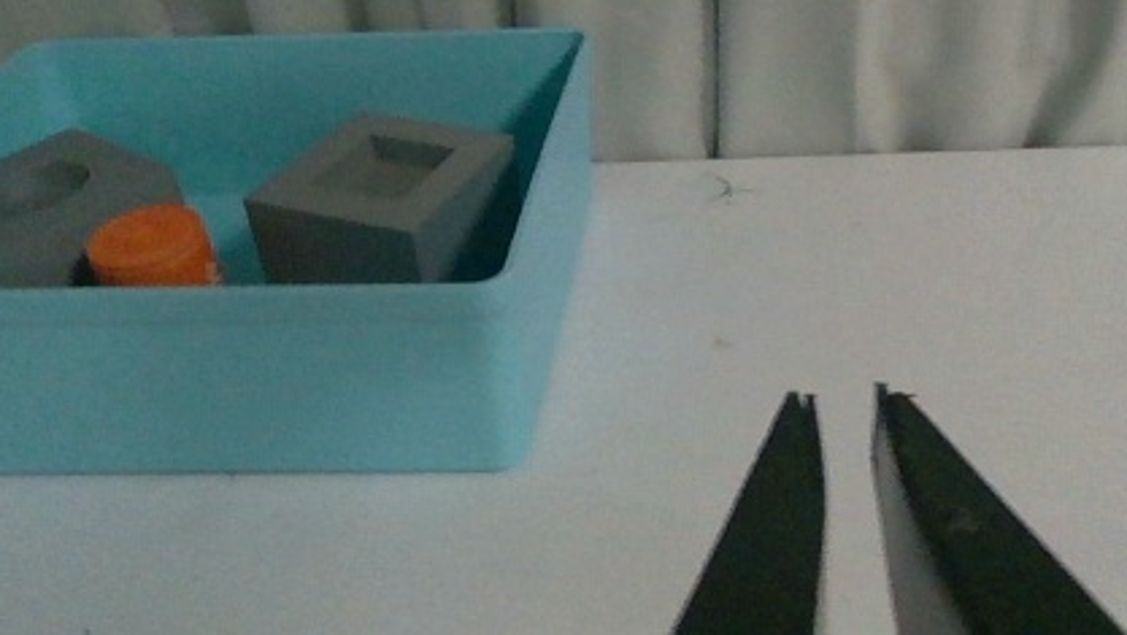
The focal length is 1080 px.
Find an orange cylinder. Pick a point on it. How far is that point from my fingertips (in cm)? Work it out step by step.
Where the fingertips would meet: at (799, 417), depth ≈ 10.0 cm
Orange cylinder: at (158, 244), depth ≈ 45.4 cm
Ahead = object depth − fingertip depth = 45.4 − 10.0 = 35.4 cm
Right of the fingertips ≈ -24.4 cm
Down from the fingertips ≈ 0.7 cm
Straight-line distance = √(ahead² + right² + down²) = √(35.4² + (-24.4)² + 0.7²) = 43.0 cm
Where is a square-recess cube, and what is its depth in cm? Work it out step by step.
Position in the image: (385, 201)
Edges: (247, 198), (490, 198)
Span in pixels = 490 − 247 = 243 px
Real span ≈ 10.7 cm
Depth = focal length × real span ÷ span in pixels = 1080 × 10.7 ÷ 243 = 47.6 cm
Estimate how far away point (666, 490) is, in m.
0.44
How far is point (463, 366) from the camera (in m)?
0.41
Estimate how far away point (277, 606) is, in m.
0.40
